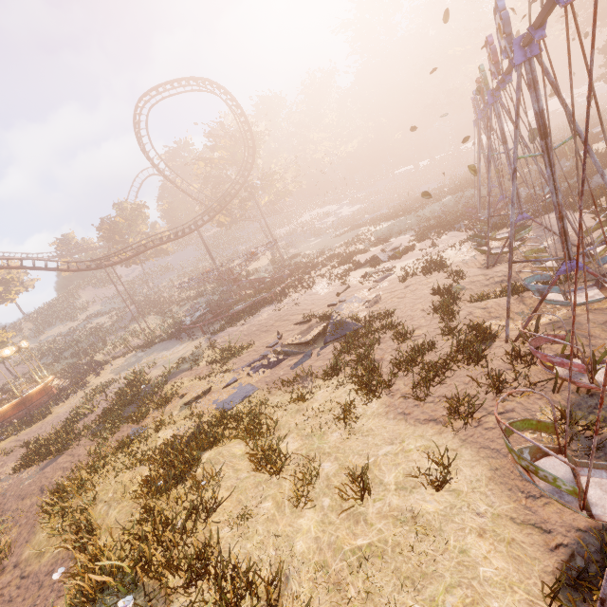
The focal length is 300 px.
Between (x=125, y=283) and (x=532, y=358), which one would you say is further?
(x=125, y=283)

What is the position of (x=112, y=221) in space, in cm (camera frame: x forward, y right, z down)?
(4788, -3015, -1294)

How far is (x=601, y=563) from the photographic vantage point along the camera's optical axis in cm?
365

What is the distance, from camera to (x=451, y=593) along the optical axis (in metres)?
3.74

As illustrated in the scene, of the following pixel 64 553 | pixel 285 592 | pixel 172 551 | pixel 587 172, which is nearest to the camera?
pixel 285 592

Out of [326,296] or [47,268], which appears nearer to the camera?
[326,296]

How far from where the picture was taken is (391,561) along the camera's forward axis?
14.3ft

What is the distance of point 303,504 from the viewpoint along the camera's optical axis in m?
5.93

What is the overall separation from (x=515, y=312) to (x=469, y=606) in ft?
26.6

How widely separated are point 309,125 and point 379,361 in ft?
248

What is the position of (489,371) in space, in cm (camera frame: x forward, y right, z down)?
(700, 430, 156)

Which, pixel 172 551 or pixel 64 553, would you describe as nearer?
pixel 172 551

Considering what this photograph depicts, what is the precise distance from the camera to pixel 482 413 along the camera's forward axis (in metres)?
6.03

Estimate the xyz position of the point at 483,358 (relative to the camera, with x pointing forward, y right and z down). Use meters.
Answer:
(7.27, 4.30, 1.31)

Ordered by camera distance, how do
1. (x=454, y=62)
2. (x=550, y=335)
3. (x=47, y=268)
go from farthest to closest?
(x=454, y=62) → (x=47, y=268) → (x=550, y=335)

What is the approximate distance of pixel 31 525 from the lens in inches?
348

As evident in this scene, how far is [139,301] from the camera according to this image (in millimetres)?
52844

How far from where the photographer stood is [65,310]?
60.6 metres

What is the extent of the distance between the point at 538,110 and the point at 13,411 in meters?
33.5

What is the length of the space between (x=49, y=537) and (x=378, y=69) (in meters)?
77.9

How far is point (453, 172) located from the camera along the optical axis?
55.2 metres

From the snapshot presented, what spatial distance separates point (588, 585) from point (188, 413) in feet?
36.8

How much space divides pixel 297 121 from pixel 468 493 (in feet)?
270
